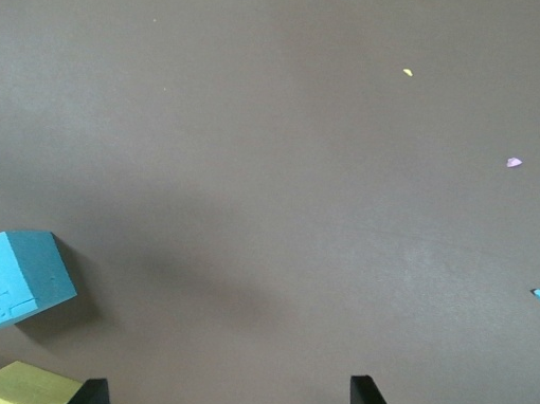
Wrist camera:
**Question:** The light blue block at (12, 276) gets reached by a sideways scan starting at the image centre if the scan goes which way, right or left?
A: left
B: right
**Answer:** A

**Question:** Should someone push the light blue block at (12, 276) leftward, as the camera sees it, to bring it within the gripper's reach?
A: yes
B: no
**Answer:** B

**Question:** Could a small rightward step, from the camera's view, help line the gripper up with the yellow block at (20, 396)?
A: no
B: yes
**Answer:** A

